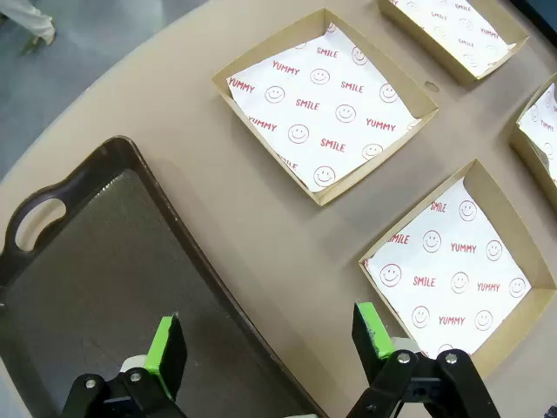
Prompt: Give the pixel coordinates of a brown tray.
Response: (104, 261)

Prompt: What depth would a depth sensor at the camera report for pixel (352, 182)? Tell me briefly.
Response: Around 9.8 inches.

